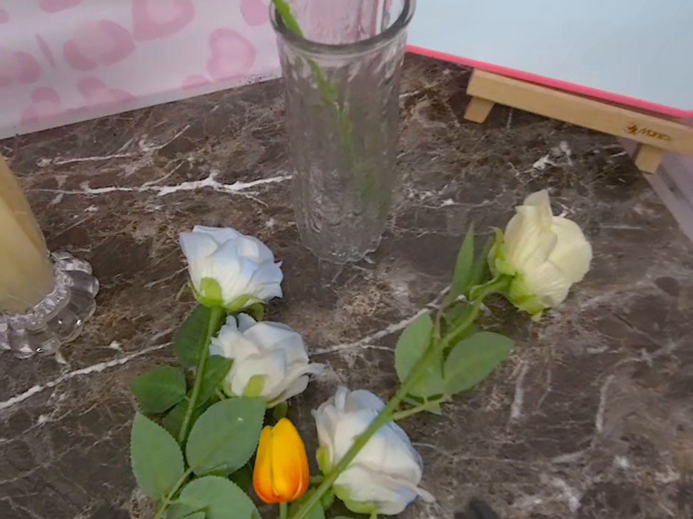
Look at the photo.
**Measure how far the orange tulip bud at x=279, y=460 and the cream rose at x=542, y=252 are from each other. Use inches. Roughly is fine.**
9

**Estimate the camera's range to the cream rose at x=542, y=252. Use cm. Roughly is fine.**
33

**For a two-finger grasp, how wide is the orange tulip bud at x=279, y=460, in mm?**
32

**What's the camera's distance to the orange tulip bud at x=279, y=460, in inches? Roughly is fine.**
11

